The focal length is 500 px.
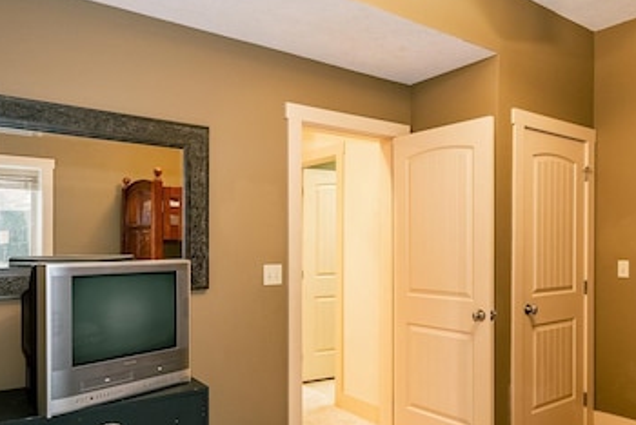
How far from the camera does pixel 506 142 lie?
2.87m

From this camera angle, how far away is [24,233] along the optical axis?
2127 mm

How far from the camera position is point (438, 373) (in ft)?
9.76

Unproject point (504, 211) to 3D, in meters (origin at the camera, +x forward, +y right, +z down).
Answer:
(2.85, 1.07, 0.00)

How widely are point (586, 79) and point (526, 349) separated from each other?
1872 mm

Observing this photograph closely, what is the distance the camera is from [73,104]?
227 cm

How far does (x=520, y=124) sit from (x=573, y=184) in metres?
0.69

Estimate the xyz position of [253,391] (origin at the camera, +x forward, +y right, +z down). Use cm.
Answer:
(271, -35, 98)

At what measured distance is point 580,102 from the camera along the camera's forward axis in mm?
3338

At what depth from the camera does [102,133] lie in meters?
2.33

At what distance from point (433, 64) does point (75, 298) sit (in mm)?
2265

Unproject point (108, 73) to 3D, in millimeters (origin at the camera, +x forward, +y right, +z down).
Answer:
(2371, -948, -626)

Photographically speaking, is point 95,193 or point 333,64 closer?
point 95,193

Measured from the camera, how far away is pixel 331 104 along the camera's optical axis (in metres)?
3.04

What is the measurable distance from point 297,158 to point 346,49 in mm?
654

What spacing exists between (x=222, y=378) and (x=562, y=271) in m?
2.21

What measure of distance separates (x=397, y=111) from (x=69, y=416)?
8.19 ft

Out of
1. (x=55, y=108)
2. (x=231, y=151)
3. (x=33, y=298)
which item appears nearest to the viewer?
(x=33, y=298)

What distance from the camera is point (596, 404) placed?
10.9ft

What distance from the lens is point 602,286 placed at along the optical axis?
10.9 feet

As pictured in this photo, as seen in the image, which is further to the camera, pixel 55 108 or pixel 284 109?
pixel 284 109

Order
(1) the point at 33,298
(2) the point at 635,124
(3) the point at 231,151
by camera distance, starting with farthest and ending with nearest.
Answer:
(2) the point at 635,124
(3) the point at 231,151
(1) the point at 33,298

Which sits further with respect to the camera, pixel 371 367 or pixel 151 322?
pixel 371 367
